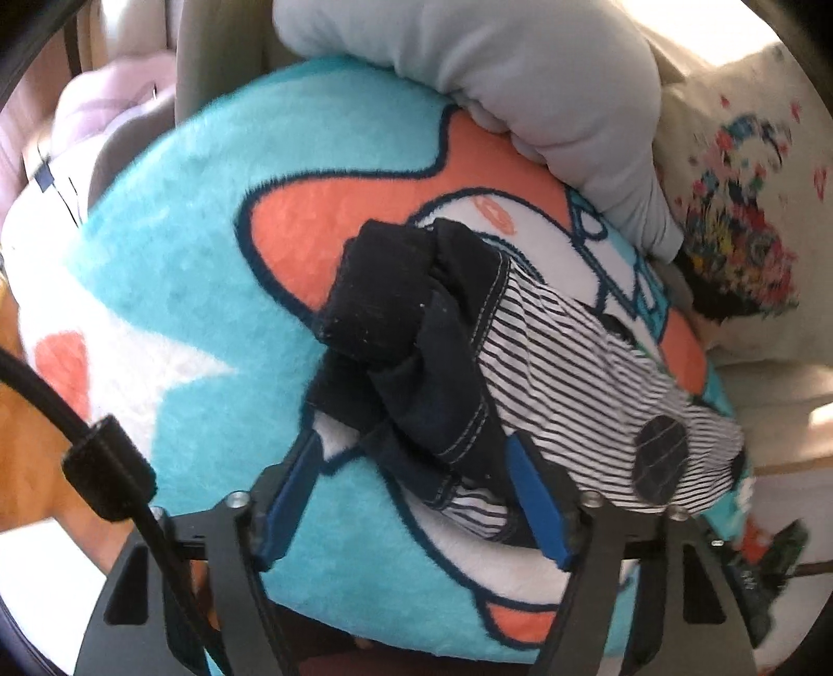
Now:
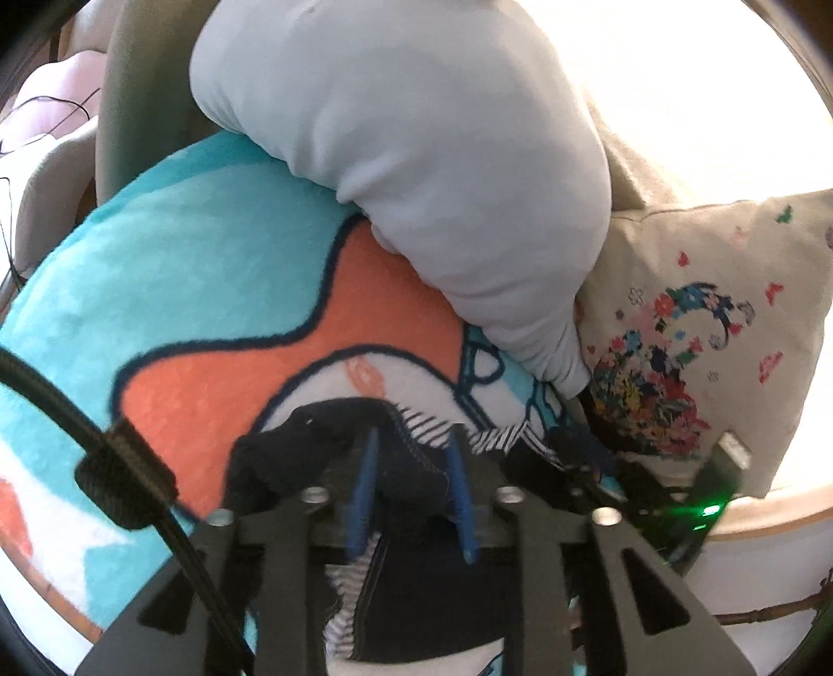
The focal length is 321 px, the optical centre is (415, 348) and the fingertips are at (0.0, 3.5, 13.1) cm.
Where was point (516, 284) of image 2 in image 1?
[601, 125]
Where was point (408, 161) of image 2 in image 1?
[499, 29]
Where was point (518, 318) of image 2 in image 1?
[611, 159]
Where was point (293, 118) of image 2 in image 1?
[400, 15]
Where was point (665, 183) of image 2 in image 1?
[692, 57]
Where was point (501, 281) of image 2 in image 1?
[590, 119]
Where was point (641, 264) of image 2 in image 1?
[695, 113]
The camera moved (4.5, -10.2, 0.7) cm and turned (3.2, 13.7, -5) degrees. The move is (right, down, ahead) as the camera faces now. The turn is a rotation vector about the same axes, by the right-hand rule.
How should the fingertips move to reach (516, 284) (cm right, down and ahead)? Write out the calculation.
Match in image 1: (601, 125)
Lens distortion: too large to triangulate
Estimated depth ≈ 18.8 cm
Right of the camera ≈ 6.2 cm
Down from the camera ≈ -3.9 cm
Offset = (right, down, depth) − fingertips = (6.2, -3.9, 18.8) − (0.0, 3.5, 13.1) = (6.2, -7.4, 5.7) cm
Would the fingertips close on that exact spot? no
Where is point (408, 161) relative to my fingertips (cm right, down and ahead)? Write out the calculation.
Match in image 1: (499, 29)
Lens distortion: too large to triangulate
Estimated depth ≈ 13.9 cm
Right of the camera ≈ -0.3 cm
Down from the camera ≈ -9.2 cm
Offset = (right, down, depth) − fingertips = (-0.3, -9.2, 13.9) − (0.0, 3.5, 13.1) = (-0.3, -12.7, 0.8) cm
Would the fingertips close on that exact spot? no
